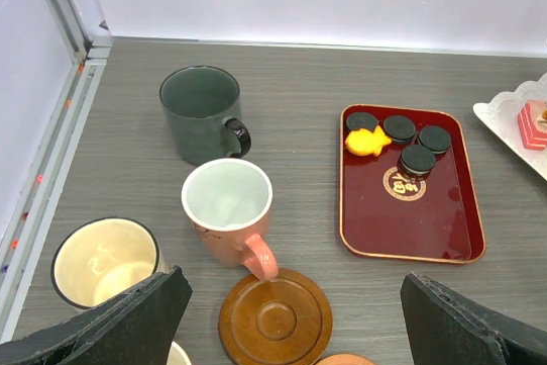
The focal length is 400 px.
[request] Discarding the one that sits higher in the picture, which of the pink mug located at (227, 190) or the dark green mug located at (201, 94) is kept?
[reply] the pink mug
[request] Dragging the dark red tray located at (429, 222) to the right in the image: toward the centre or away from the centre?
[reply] away from the centre
